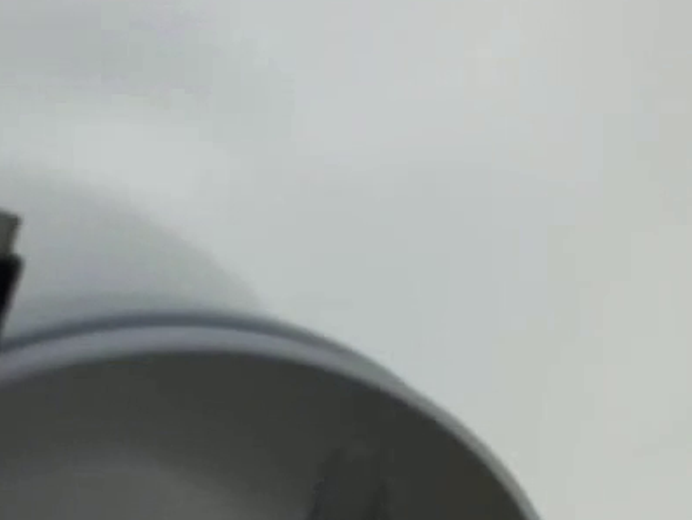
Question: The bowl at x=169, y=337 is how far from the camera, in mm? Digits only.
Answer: 213

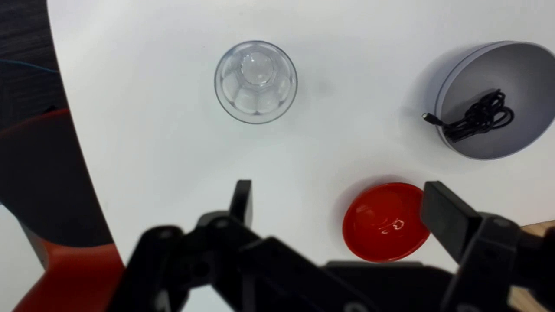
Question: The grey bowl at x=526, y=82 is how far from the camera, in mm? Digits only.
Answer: 480

